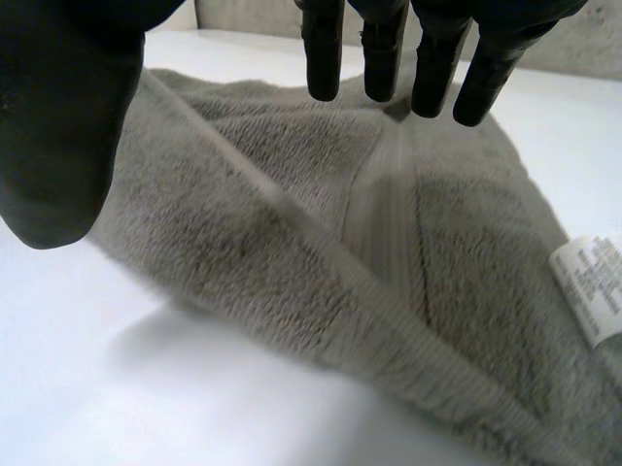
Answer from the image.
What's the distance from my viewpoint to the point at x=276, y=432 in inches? About 4.5 inches.
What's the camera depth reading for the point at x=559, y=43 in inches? About 20.2 inches.
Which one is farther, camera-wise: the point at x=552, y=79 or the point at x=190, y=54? The point at x=190, y=54 is further.
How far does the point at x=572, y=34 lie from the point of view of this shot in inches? Close to 19.7 inches.
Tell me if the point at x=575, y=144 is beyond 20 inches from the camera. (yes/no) No.
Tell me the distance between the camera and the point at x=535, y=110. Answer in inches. 14.8 inches.
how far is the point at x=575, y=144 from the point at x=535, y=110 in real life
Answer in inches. It comes to 3.4 inches.
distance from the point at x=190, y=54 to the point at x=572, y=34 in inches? Roughly 21.1 inches.
